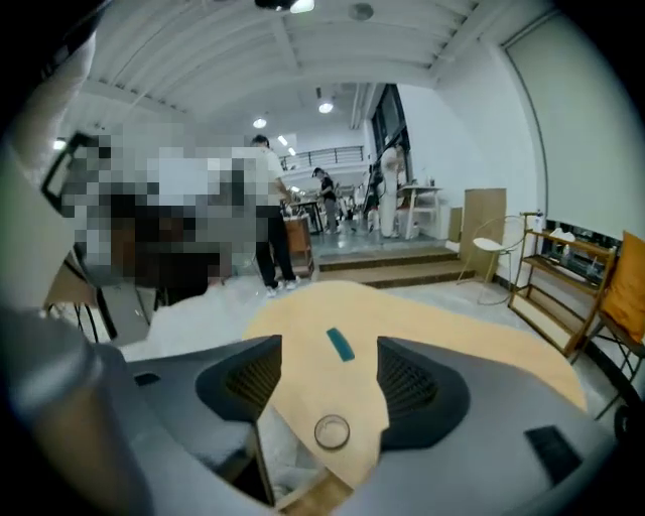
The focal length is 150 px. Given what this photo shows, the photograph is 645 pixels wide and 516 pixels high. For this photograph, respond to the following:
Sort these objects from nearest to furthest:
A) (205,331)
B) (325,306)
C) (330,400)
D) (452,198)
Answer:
(330,400) < (325,306) < (205,331) < (452,198)

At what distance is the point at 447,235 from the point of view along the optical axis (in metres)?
1.858

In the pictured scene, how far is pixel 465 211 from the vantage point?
1.488 m

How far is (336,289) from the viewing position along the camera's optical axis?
0.634 meters

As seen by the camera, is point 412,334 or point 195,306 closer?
point 412,334

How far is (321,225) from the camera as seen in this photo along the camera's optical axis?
3597 millimetres

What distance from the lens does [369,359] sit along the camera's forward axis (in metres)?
0.306

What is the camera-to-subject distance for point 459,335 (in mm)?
305

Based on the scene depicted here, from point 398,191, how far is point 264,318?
2481 millimetres

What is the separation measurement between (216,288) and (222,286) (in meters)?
0.091

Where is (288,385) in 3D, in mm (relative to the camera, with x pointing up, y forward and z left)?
(-256, 263, 78)

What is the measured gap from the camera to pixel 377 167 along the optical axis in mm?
2060

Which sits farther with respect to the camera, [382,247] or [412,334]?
[382,247]

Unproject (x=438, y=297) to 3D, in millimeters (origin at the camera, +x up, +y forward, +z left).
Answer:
(-311, 1162, -1006)

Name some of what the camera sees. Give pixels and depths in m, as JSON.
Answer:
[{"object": "teal bar", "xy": [341, 344], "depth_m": 0.362}]

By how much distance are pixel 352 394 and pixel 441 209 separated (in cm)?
246.3

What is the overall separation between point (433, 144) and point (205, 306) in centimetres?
389.2

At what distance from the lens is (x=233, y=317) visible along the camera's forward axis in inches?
48.35
